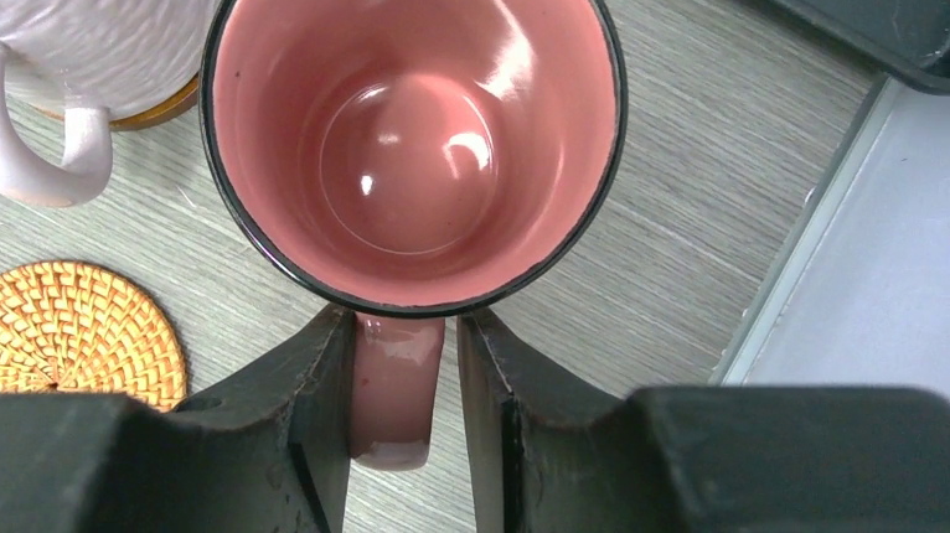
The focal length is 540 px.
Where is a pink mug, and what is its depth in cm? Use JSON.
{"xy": [412, 108], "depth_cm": 14.4}
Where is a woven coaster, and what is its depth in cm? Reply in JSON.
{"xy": [58, 329], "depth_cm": 22.3}
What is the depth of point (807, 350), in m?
0.241
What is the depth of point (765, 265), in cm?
23.8
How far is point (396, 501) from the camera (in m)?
0.235
